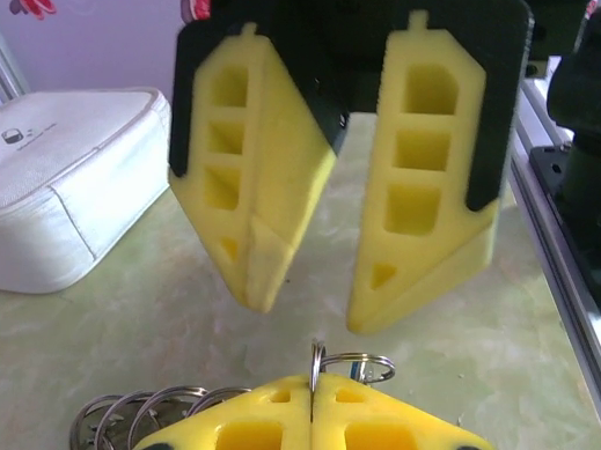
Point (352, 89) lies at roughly 14.8cm from the camera.
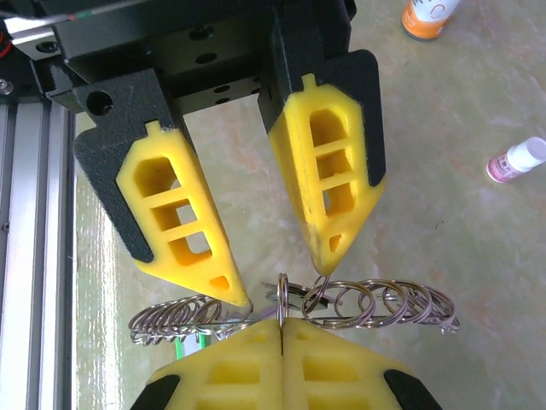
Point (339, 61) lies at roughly 9.1cm from the camera.
